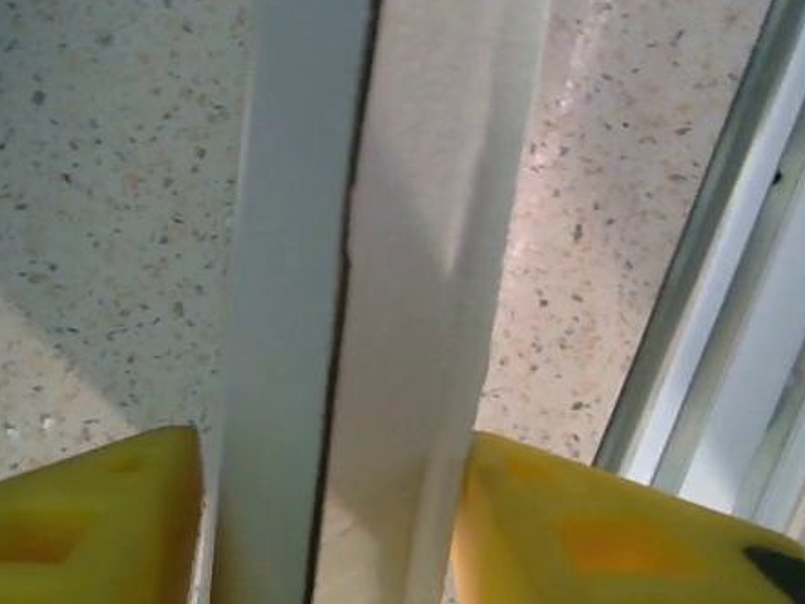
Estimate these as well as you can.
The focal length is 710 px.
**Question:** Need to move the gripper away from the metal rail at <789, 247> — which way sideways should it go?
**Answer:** left

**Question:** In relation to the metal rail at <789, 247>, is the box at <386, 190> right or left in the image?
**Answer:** left

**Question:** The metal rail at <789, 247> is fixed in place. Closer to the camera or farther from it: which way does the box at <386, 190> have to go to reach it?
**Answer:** farther

